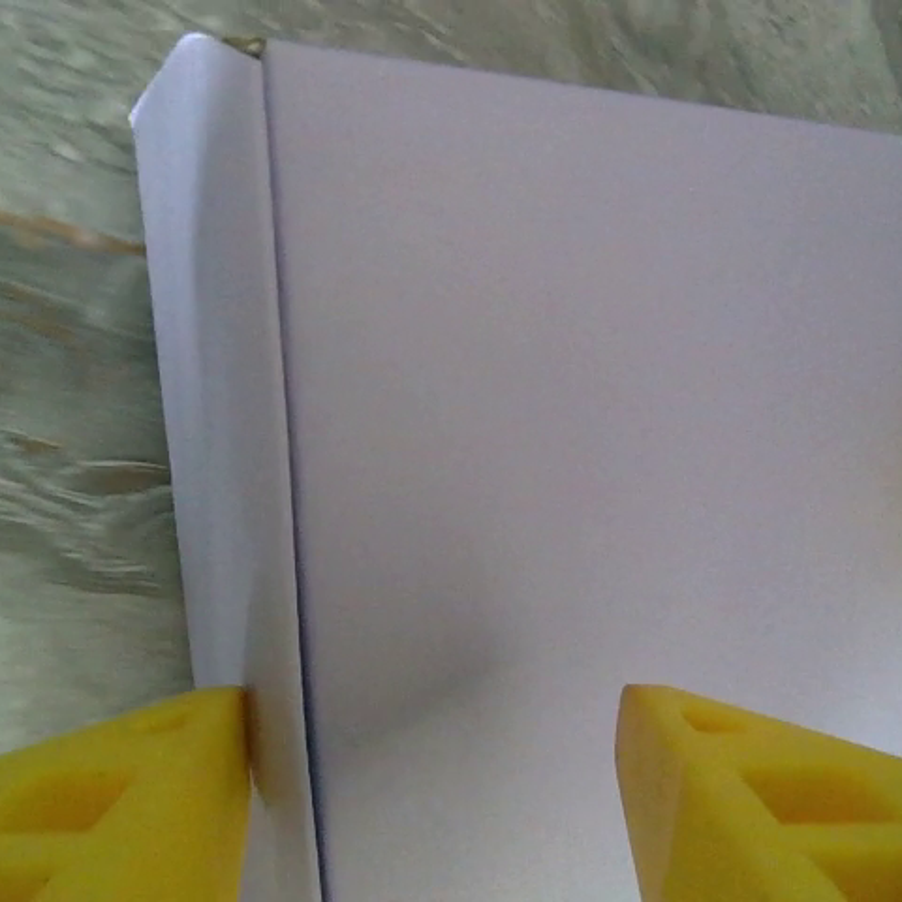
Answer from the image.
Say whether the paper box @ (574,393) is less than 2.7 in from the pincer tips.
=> yes
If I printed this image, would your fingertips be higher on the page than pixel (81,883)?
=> yes
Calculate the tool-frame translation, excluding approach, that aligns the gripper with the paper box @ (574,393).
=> right by 0.7 in; up by 1.4 in
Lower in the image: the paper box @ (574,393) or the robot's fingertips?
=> the robot's fingertips
